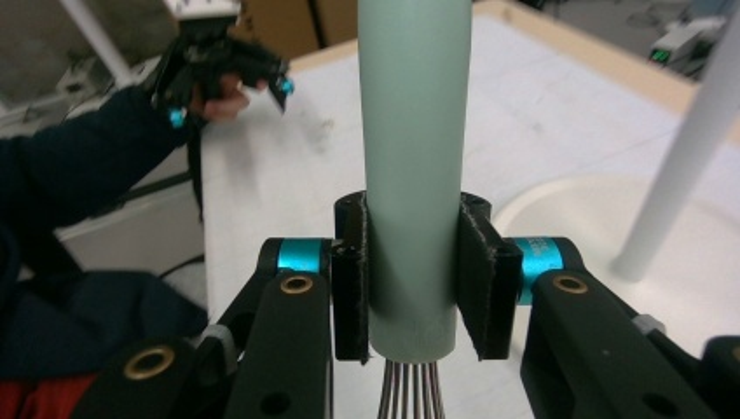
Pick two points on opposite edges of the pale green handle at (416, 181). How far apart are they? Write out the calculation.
Real size ≈ 2.0 cm
Opposite edges: (367, 181), (459, 181)
Apparent size = 459 - 367 = 92 px
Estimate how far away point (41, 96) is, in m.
2.252
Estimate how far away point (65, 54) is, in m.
2.168
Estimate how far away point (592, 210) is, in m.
0.315
